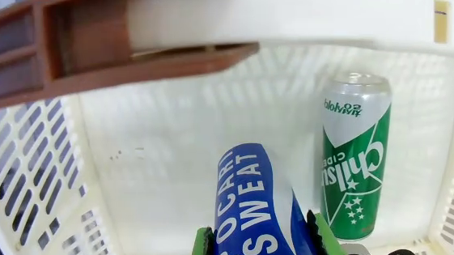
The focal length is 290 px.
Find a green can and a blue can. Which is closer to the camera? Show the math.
Green can: at (354, 167), depth ≈ 20.5 cm
Blue can: at (256, 229), depth ≈ 11.7 cm
Compare the depths: 11.7 < 20.5
Closer: blue can
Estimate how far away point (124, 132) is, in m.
0.244
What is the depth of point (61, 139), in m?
0.206
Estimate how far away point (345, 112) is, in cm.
19.3
